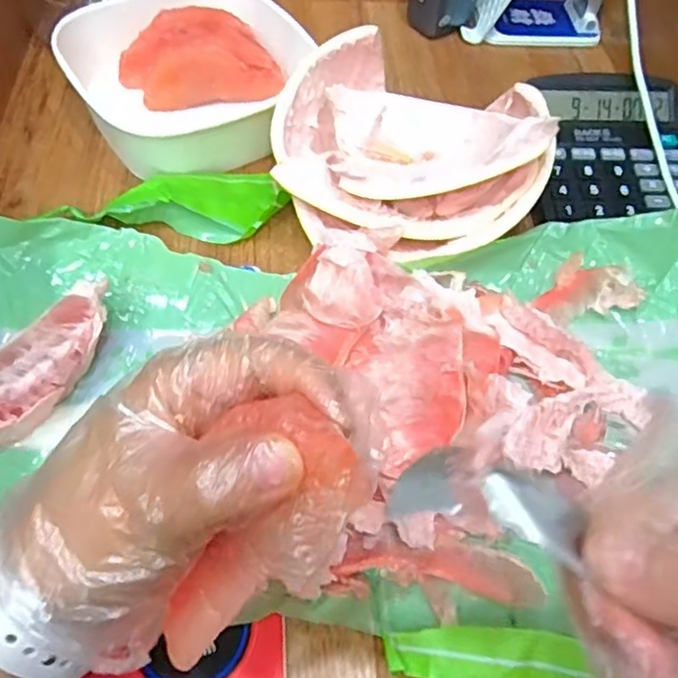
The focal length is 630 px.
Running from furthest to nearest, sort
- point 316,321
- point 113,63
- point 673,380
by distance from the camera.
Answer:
point 113,63 > point 673,380 > point 316,321

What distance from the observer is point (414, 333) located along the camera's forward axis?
312 millimetres

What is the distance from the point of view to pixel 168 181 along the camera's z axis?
40.7cm

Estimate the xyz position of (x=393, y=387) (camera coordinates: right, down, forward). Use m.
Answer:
(0.026, 0.023, 0.304)

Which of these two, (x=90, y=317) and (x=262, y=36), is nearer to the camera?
(x=90, y=317)

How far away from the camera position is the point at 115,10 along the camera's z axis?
18.45 inches

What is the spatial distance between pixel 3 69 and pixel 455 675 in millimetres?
511

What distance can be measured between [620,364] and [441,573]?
0.566 ft

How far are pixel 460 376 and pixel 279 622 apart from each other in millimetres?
139

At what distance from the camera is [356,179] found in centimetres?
36.1

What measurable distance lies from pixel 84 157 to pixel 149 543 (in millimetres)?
360

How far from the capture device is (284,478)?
0.162 metres

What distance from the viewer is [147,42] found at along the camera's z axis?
48.1 centimetres

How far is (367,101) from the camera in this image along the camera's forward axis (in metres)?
0.400

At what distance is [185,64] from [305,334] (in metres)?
0.254

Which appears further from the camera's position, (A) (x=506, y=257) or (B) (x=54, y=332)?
(A) (x=506, y=257)

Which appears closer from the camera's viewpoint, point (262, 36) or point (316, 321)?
point (316, 321)

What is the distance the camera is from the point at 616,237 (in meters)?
0.385

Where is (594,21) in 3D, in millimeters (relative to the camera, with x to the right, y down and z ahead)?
(232, -288, 566)

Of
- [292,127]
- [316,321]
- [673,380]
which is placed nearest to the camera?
[316,321]

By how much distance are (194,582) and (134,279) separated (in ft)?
0.722

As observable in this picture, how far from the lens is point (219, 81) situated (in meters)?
0.469

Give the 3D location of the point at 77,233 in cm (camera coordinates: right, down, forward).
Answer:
(-15.7, -6.3, 37.8)
